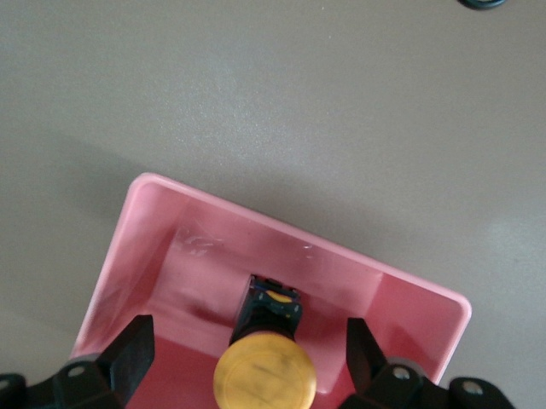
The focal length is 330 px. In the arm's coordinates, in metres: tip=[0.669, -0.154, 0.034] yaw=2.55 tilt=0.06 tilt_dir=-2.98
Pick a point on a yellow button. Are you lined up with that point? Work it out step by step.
Yellow button: at (264, 371)
Where the gripper would land: (253, 325)
Error right in the image ≈ 0.005 m
Error up in the image ≈ 0.001 m
Image right, in the arm's axes = (cos(yaw), sin(yaw)) = (cos(2.55), sin(2.55)) = (-0.830, 0.558)
Image up, in the arm's axes = (-sin(yaw), cos(yaw)) = (-0.558, -0.830)
Move = error right × image right + error up × image up = 0.005 × (-0.830, 0.558) + 0.001 × (-0.558, -0.830) = (-0.005, 0.002) m
Target = tip + move = (0.669, -0.154) + (-0.005, 0.002) = (0.664, -0.152) m
Length of the move = √((-0.005)² + 0.002²) = 0.005 m
Lined up (within 0.02 m)? 0.005 < 0.02, so yes
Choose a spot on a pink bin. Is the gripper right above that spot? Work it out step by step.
Pink bin: at (186, 247)
Where the gripper would land: (253, 325)
Error right in the image ≈ -0.039 m
Error up in the image ≈ 0.033 m
Image right, in the arm's axes = (cos(yaw), sin(yaw)) = (cos(2.55), sin(2.55)) = (-0.830, 0.558)
Image up, in the arm's axes = (-sin(yaw), cos(yaw)) = (-0.558, -0.830)
Move = error right × image right + error up × image up = -0.039 × (-0.830, 0.558) + 0.033 × (-0.558, -0.830) = (0.014, -0.049) m
Target = tip + move = (0.669, -0.154) + (0.014, -0.049) = (0.683, -0.203) m
Length of the move = √(0.014² + (-0.049)²) = 0.051 m
Lined up (within 0.02 m)? 0.051 ≥ 0.02, so no
